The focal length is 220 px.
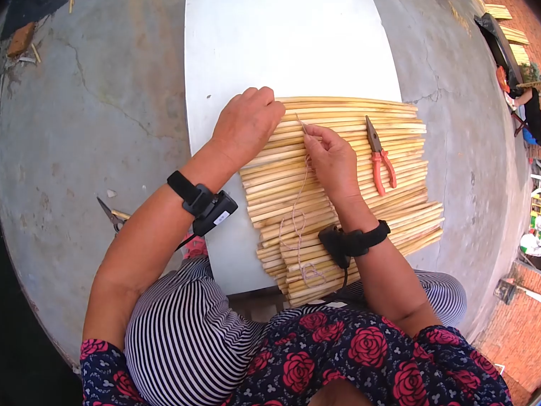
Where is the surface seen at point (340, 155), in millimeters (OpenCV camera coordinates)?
(95, -65, 284)

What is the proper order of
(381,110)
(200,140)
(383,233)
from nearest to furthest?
(383,233), (200,140), (381,110)

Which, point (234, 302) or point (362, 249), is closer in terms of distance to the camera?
point (362, 249)

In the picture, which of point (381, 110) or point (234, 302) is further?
point (234, 302)

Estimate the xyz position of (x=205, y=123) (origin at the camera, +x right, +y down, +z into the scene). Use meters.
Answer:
(-0.099, -0.123, 0.314)

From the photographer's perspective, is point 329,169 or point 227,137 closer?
point 227,137

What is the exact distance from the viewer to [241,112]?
25.7 centimetres

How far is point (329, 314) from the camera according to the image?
0.29 meters

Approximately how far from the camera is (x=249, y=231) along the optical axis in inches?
14.08

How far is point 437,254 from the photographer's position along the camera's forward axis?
81.1 centimetres

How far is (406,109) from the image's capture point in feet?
1.25

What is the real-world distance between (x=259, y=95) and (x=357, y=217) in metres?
0.21

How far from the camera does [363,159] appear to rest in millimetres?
381

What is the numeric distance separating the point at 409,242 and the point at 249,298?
45.1 cm

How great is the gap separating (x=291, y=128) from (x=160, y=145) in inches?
12.74

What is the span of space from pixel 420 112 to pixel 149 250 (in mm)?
927

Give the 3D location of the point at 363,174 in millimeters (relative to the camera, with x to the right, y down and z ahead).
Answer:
(177, -56, 388)

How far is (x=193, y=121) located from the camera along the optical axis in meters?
0.31

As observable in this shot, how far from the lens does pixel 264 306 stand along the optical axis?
602mm

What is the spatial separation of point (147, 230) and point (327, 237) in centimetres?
25.2

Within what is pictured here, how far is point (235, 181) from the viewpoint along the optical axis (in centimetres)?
34.0

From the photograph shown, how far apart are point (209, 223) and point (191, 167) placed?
83 mm

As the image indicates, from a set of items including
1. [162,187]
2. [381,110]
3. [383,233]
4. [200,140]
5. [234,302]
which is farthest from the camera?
[234,302]
